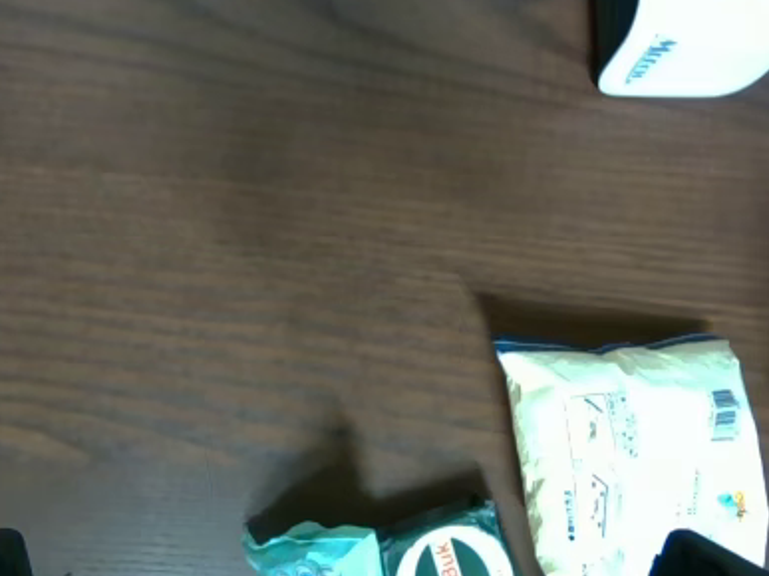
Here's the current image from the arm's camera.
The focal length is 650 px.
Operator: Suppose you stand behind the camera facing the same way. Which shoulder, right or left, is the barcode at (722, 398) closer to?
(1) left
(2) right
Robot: 2
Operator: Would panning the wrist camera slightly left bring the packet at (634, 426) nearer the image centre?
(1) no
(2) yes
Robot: 1
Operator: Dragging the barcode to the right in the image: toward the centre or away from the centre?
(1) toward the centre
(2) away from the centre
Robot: 2
